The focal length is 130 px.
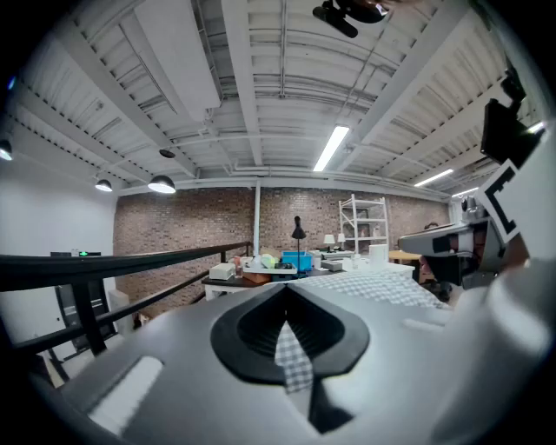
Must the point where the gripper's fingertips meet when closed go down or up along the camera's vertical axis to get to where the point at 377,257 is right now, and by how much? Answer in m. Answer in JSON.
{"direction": "down", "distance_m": 0.277}

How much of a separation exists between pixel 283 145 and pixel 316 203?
5.411 ft

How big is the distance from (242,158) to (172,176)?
98.45 inches

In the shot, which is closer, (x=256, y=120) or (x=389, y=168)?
(x=256, y=120)

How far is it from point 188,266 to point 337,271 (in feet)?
11.915

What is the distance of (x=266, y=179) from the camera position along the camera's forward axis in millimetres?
3363

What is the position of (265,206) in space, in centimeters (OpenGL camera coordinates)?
(-42.1, 34.5, -329.5)

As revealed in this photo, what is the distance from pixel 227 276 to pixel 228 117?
93.23 inches

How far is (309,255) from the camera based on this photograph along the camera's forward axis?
1254 mm

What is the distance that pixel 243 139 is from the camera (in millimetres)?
2354

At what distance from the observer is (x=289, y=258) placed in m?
1.252

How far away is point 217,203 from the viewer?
326.7 cm

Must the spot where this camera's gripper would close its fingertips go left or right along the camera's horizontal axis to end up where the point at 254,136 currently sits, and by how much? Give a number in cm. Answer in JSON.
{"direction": "left", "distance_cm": 42.8}

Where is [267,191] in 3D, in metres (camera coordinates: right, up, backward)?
(-0.388, 0.740, -3.360)

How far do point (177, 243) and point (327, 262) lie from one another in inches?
149.80

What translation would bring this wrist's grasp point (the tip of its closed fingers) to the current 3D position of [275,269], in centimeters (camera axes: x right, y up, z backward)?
(-5.1, -29.5, -77.4)

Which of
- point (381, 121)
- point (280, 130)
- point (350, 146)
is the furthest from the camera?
point (280, 130)

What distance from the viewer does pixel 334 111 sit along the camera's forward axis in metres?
1.692

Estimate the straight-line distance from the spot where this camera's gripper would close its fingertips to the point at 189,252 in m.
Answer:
0.972

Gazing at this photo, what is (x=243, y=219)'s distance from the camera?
323.2 centimetres

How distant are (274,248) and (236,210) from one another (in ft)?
4.398

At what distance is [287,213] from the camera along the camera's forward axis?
3289 mm

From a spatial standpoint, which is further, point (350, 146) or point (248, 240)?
point (248, 240)

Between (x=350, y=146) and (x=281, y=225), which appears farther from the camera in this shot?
(x=281, y=225)

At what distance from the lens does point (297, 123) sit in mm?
2011

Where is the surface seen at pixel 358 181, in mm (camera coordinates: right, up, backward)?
(2133, 1088, -3311)

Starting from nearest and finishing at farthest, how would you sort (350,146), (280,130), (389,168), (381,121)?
(381,121) → (350,146) → (280,130) → (389,168)
